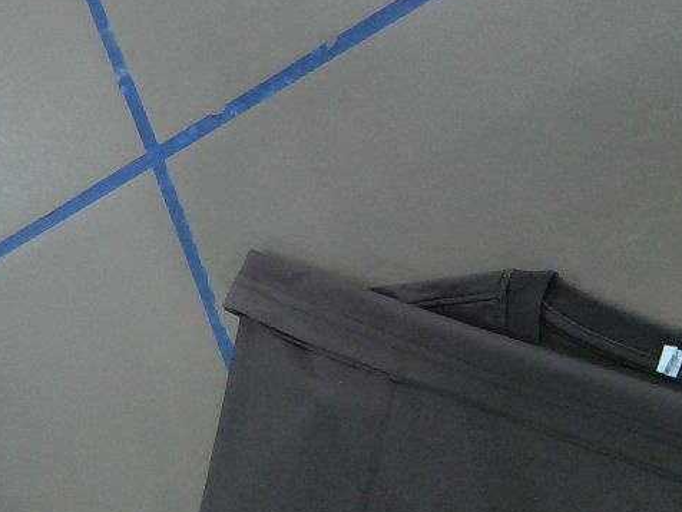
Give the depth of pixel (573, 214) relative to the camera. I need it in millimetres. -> 323 mm
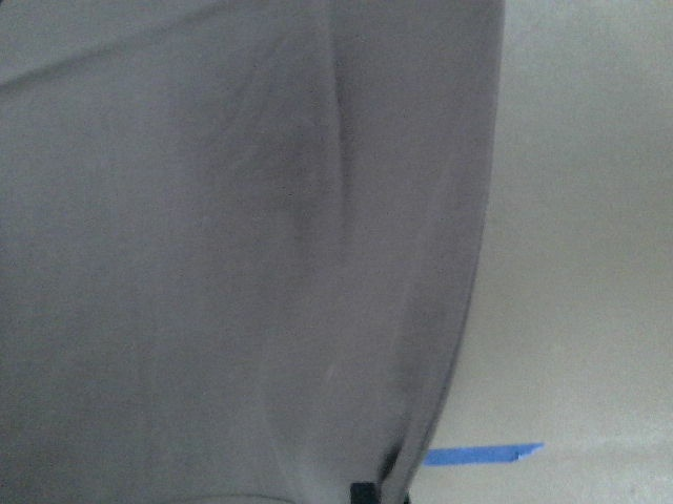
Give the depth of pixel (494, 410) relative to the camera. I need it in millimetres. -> 278 mm
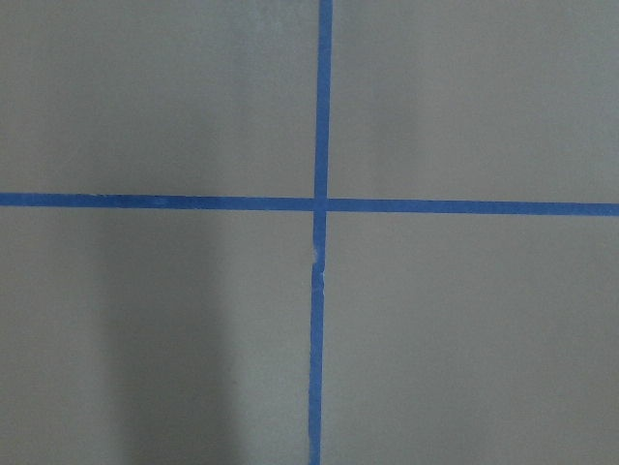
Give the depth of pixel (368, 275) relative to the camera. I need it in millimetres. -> 351 mm
